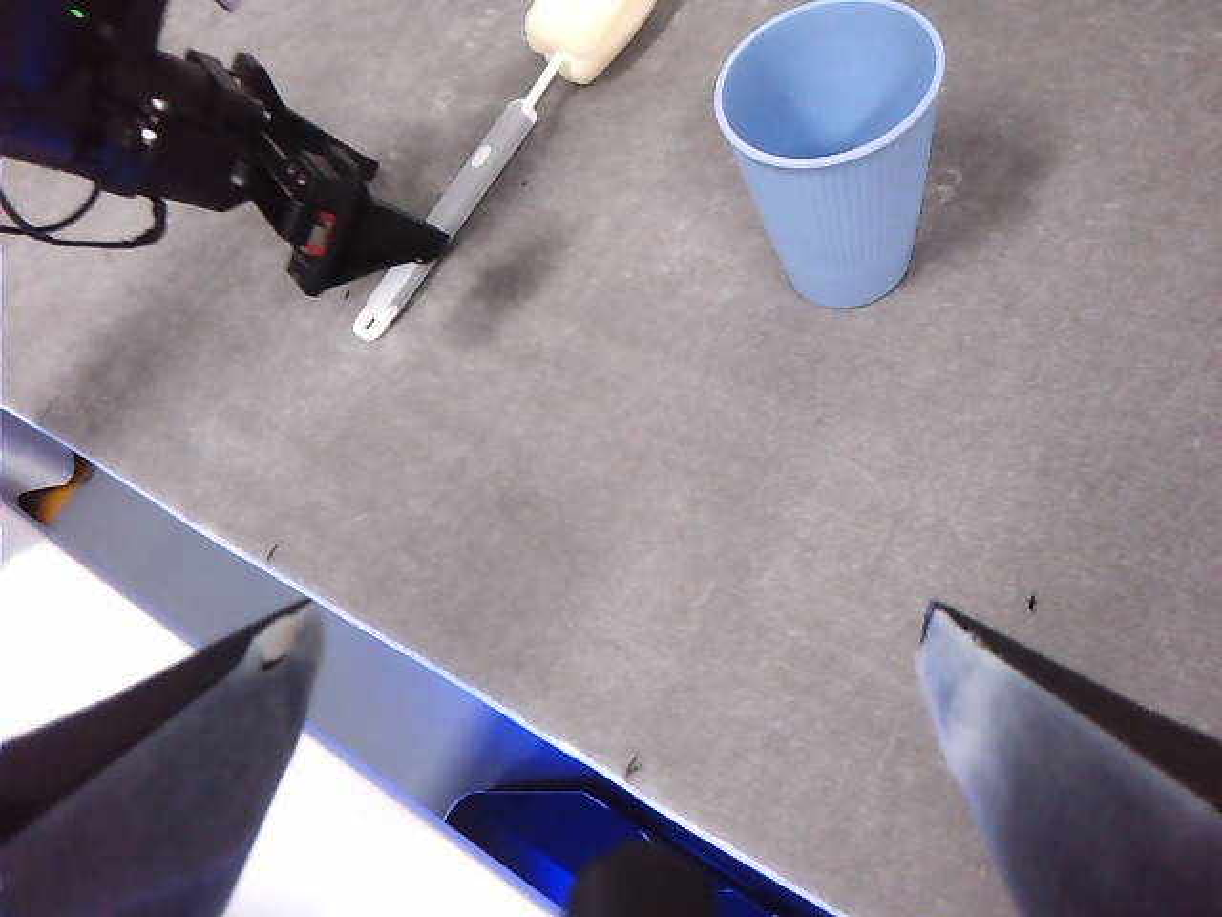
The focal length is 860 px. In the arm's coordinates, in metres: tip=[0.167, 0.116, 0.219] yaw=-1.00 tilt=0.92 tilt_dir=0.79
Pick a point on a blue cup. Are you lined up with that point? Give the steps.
Blue cup: at (825, 100)
Spot straight below the gripper: (778, 812)
Offset right in the picture ~ 0.050 m
Offset up in the picture ~ 0.264 m
Picture right, in the arm's axes = (cos(yaw), sin(yaw)) = (cos(-1.00), sin(-1.00)) = (0.540, -0.841)
Picture up, in the arm's axes = (-sin(yaw), cos(yaw)) = (0.841, 0.540)
Move = offset right * picture right + offset up * picture up = 0.050 * (0.540, -0.841) + 0.264 * (0.841, 0.540) = (0.249, 0.101) m
Goal = tip + move = (0.167, 0.116) + (0.249, 0.101) = (0.416, 0.217) m
Length of the move = sqrt(0.249**2 + 0.101**2) = 0.269 m
Lined up (within 0.02 m)? 0.269 >= 0.02, so no
